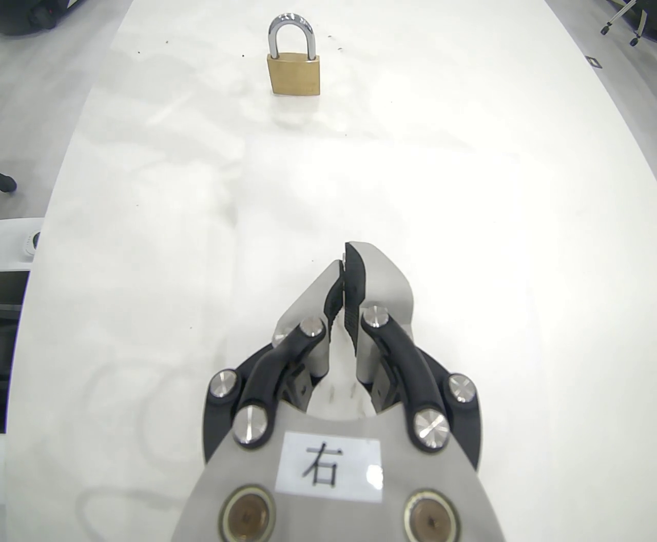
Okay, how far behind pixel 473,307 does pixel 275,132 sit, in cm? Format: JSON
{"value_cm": 4.6}
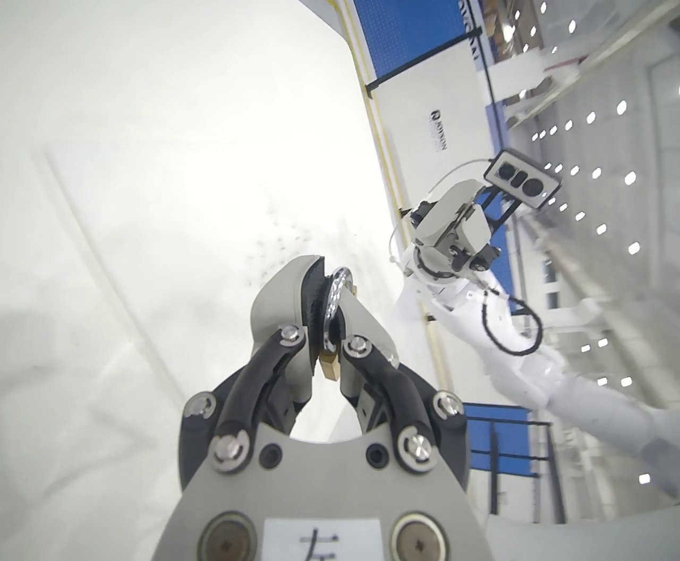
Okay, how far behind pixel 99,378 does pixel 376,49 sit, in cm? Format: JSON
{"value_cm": 242.9}
